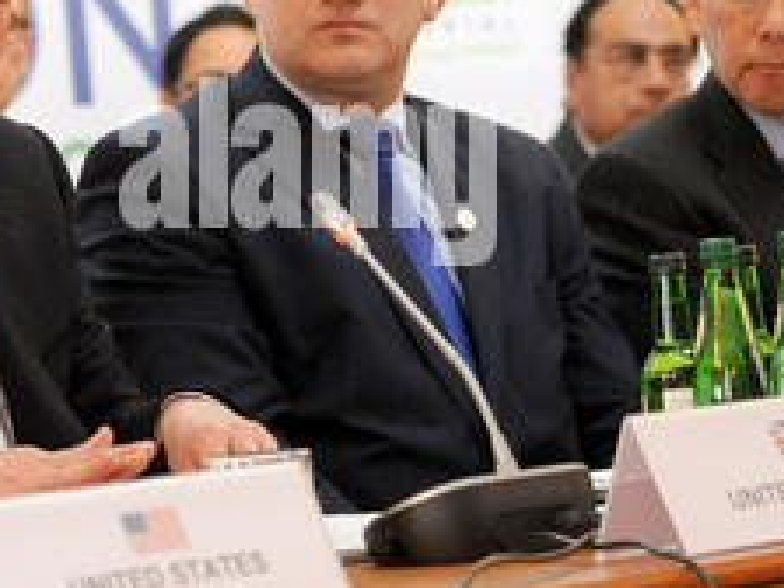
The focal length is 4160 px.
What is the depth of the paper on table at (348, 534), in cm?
274.9
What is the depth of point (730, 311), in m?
3.045
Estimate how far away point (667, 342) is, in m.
3.090
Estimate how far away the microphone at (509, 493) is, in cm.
266.0
